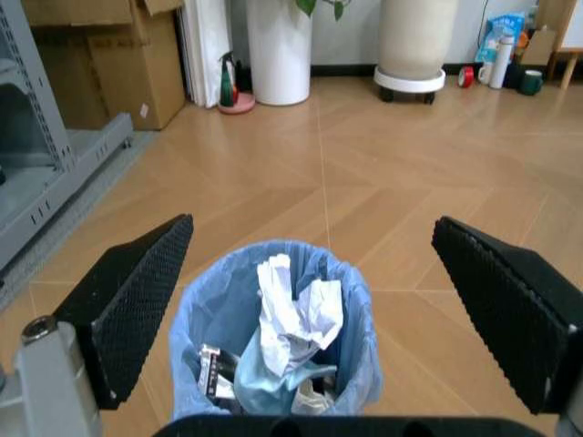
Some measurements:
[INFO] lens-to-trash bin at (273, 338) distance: 1.2 ft
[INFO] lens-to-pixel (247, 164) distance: 4.0 ft
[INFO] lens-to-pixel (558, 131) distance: 4.5 ft
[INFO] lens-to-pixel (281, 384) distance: 1.2 ft
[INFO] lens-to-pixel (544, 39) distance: 5.5 ft
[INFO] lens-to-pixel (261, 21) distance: 5.0 ft
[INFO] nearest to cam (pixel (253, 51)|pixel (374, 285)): Pixel (374, 285)
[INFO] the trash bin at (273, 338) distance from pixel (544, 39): 7.2 ft
